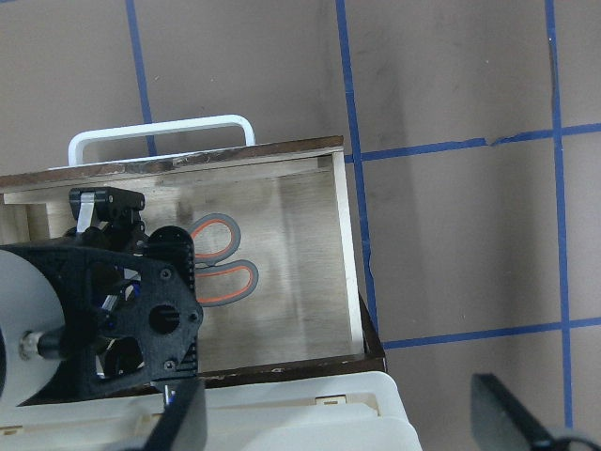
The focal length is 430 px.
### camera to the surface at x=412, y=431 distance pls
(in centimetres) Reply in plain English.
The range from the camera to the surface at x=412, y=431 is 26.6 centimetres.

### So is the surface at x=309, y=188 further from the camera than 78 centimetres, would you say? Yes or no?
no

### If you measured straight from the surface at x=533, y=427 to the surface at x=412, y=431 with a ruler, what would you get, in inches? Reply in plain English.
The surface at x=412, y=431 lies at a distance from the surface at x=533, y=427 of about 6.8 inches.

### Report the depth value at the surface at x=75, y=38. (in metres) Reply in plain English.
Relative to the camera, the surface at x=75, y=38 sits at a depth of 0.513 metres.

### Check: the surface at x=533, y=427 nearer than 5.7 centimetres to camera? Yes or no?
no

